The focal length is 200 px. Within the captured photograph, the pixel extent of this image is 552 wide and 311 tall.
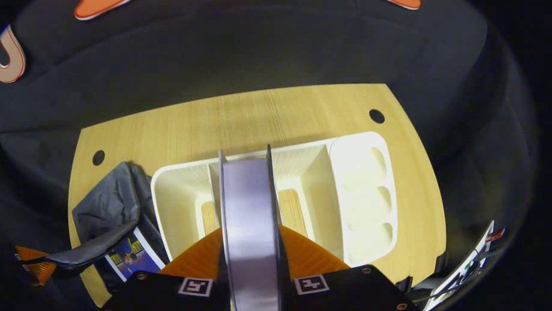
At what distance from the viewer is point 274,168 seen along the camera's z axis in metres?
0.310

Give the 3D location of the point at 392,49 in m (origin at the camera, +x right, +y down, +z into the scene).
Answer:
(0.326, -0.308, 0.367)

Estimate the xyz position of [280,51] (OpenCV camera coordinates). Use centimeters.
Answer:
(1.9, -25.4, 36.4)

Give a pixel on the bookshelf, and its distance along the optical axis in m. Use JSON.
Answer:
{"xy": [359, 187], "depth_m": 0.261}

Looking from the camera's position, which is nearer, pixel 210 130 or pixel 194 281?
pixel 194 281

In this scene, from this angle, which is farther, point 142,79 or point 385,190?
point 142,79

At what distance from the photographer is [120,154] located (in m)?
0.421

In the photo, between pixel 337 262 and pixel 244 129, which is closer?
pixel 337 262

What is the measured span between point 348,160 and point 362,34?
1.089 feet

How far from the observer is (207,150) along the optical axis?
44.0cm

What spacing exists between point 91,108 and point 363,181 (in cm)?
73.6

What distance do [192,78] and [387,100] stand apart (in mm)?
579

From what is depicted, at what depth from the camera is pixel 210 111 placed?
48.5cm

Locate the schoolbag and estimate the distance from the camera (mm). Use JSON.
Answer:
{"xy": [106, 211], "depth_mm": 308}

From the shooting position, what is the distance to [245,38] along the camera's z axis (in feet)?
1.011

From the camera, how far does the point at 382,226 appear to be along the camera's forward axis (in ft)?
0.823

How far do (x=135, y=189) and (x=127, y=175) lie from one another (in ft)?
0.143

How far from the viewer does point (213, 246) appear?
110 mm

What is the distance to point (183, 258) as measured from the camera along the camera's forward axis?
0.294 ft
